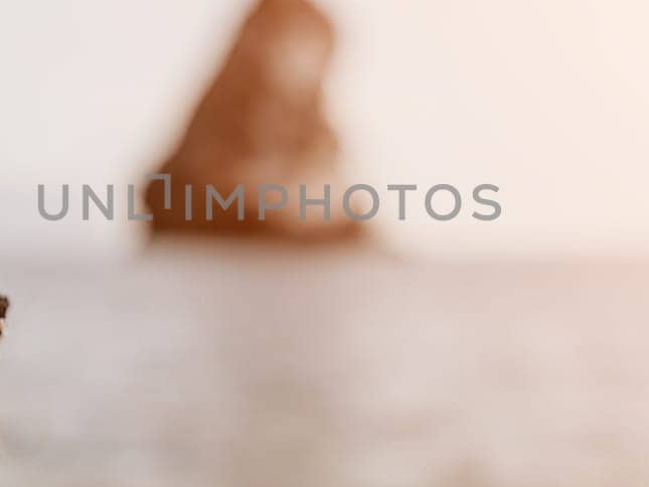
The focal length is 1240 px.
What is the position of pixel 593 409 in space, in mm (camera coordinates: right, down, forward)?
(2859, 1762, 13423)

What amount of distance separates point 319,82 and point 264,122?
4.84 m

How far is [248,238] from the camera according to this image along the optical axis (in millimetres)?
57894

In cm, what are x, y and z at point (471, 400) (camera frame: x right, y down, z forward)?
(167, 180, 1430)

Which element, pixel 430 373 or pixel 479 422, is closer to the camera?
pixel 479 422

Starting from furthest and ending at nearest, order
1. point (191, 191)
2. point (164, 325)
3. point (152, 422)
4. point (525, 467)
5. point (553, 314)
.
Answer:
point (191, 191) > point (553, 314) > point (164, 325) > point (152, 422) > point (525, 467)

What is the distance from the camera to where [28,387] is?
46.0 ft

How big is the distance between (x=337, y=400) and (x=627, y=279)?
3812 cm

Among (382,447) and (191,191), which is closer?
(382,447)

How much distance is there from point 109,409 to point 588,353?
10783 millimetres

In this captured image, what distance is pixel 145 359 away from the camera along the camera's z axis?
18.0 meters

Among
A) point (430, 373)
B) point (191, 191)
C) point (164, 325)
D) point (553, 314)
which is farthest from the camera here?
point (191, 191)

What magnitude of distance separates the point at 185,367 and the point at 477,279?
3674cm

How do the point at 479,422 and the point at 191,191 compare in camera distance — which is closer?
the point at 479,422

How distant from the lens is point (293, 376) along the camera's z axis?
16.6m

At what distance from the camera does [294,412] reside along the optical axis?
1307 centimetres

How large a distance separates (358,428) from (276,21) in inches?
2009

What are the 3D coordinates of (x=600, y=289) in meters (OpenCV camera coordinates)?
(9.67, 1.59, 44.07)

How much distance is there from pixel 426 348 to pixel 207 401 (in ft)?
29.1

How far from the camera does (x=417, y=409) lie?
13.5 metres

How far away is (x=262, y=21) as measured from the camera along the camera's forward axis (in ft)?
201

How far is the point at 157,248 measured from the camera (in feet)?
180

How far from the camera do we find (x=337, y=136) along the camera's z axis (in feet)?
194
